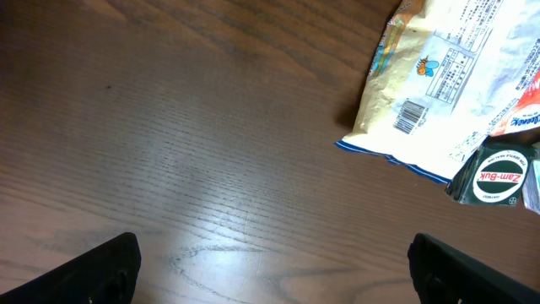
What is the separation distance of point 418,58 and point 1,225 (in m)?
0.40

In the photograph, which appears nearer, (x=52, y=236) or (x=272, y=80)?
(x=272, y=80)

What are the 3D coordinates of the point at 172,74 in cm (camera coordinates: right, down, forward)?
(-8.4, -6.6, 23.0)

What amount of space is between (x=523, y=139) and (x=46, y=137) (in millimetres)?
457

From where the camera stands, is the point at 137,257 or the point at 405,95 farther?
the point at 405,95

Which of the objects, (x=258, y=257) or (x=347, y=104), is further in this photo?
(x=258, y=257)

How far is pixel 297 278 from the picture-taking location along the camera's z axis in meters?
0.31

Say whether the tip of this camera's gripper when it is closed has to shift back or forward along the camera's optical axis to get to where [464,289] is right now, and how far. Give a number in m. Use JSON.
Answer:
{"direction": "back", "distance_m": 0.026}

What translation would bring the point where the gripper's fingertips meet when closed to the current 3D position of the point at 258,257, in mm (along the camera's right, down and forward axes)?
(-14, 78, 198)

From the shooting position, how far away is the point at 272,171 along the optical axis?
0.27 m

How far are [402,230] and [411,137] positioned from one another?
0.13m

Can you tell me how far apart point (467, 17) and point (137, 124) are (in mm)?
276

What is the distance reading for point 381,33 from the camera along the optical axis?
23.6 cm

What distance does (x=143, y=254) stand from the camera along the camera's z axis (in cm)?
27.9

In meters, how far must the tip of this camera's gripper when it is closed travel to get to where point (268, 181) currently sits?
0.17

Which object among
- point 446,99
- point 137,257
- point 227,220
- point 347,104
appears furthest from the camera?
point 227,220

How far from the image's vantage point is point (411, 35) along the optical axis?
0.703ft

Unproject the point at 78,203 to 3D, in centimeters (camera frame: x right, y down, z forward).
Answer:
(-18.3, 4.8, 25.6)

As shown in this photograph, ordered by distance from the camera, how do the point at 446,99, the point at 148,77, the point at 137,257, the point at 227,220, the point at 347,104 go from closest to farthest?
the point at 137,257, the point at 446,99, the point at 148,77, the point at 347,104, the point at 227,220

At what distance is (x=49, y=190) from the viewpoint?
0.25m

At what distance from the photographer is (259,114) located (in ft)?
0.81

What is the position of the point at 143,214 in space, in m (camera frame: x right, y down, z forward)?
(-0.126, 0.061, 0.265)

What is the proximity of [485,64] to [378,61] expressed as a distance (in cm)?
7.6

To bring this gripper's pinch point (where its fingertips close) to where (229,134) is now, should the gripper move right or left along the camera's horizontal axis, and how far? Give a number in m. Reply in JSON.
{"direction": "left", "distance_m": 0.038}

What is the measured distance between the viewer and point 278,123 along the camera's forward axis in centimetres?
25.1

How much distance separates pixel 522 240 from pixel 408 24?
30.0 centimetres

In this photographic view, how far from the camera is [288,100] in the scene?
0.24 meters
